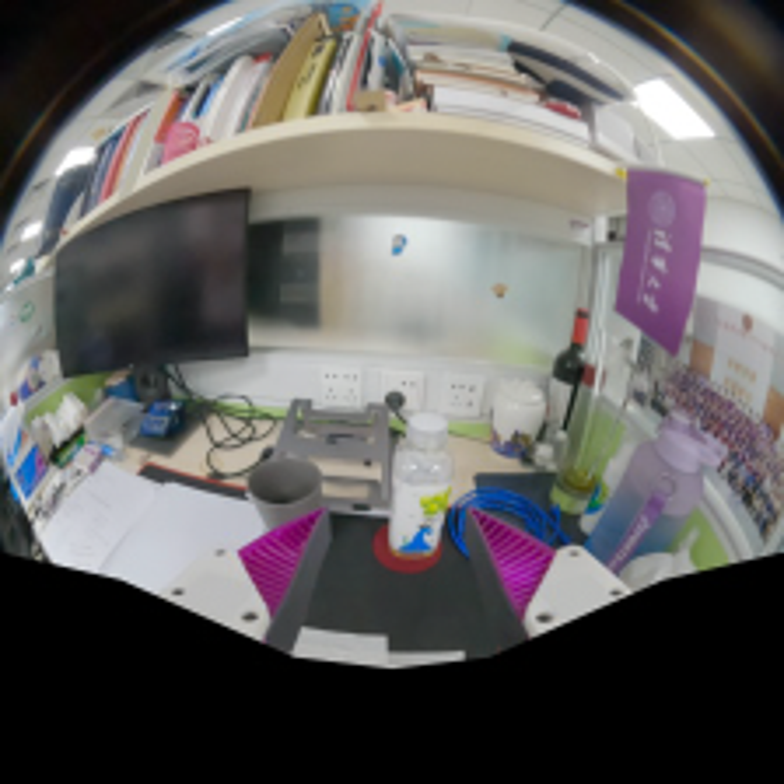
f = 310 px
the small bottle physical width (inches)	2.0
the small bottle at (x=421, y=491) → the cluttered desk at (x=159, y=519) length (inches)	15.4
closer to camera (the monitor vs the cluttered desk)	cluttered desk
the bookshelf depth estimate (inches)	11.3
